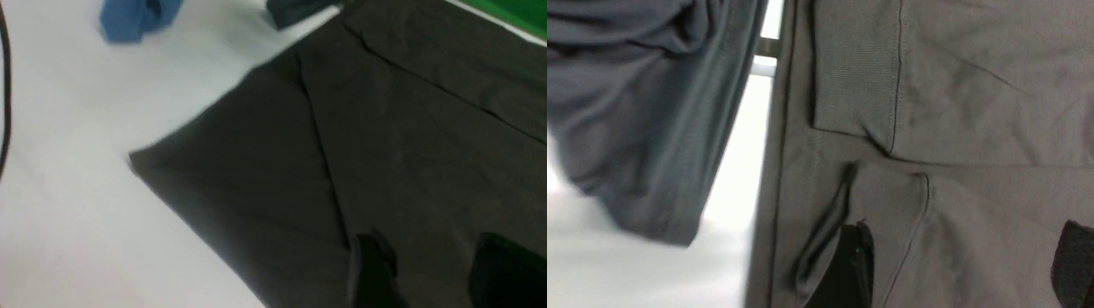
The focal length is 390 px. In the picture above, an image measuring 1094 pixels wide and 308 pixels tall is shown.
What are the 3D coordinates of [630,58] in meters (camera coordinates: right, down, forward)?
(-0.087, -0.045, 0.175)

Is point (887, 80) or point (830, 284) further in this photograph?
point (887, 80)

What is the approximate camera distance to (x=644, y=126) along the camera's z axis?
176 millimetres

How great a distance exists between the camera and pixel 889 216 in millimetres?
225

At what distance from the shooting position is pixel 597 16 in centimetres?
16.3

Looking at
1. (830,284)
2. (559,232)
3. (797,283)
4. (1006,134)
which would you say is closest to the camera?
(830,284)

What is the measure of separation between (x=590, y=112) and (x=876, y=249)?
0.161 metres

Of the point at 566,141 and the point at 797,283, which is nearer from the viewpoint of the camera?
the point at 566,141

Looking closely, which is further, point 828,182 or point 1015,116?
point 1015,116

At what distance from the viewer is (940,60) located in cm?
23.8

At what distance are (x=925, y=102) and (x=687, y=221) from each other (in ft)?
0.495

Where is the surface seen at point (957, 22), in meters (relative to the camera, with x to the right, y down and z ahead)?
(0.085, -0.085, 0.244)

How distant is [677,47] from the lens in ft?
0.593

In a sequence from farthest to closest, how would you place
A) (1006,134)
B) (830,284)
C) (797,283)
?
(1006,134), (797,283), (830,284)

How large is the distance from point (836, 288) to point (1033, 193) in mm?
222

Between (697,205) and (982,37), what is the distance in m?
0.201

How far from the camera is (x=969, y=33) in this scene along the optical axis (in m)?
0.246

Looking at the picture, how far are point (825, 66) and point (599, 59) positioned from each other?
0.109 metres

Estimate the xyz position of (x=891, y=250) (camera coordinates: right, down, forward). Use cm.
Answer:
(4.0, 5.3, 22.4)

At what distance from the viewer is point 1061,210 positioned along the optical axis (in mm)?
266

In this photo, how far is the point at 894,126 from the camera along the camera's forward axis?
8.93 inches

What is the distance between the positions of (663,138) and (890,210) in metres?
0.129

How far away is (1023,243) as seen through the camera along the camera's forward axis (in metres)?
0.255
